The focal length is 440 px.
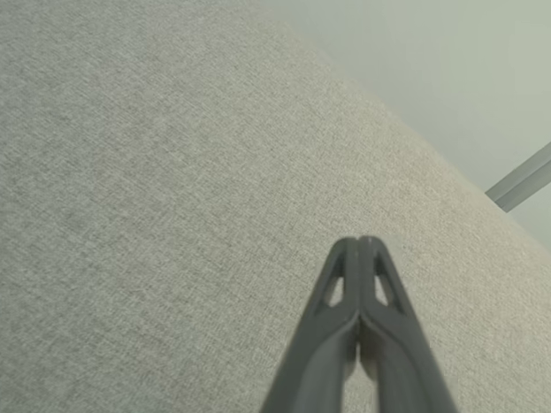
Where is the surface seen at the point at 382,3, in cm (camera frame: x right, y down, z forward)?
(16.0, -30.3, 63.8)

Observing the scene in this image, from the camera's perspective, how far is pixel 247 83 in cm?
27.9

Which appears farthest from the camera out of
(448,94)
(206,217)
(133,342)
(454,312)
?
(448,94)

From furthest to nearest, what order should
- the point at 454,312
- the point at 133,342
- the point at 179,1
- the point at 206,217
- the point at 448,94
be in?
the point at 448,94 → the point at 179,1 → the point at 454,312 → the point at 206,217 → the point at 133,342

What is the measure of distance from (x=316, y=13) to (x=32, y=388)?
2.180ft

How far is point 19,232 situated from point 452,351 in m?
0.20

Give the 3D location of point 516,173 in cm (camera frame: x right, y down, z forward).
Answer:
(43.4, -6.1, 72.7)

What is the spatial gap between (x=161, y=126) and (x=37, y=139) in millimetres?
53

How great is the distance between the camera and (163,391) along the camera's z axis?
146 millimetres

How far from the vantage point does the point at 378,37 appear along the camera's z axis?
67.1 centimetres

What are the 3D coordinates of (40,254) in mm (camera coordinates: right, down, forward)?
(-76, 16, 154)

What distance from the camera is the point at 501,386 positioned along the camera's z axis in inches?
8.89

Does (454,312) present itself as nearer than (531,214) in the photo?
Yes

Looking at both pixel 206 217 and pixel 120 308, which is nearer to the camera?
pixel 120 308

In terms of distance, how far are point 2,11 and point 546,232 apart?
85.9 cm

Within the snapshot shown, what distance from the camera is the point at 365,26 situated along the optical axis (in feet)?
2.19

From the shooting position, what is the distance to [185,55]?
0.26 meters

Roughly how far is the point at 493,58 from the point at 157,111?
1.935 ft

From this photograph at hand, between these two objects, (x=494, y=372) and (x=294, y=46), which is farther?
(x=294, y=46)

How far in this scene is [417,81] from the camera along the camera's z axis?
692 mm

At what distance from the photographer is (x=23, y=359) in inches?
5.29

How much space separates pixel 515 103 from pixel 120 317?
0.70 meters

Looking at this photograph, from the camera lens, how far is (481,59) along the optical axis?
2.084ft
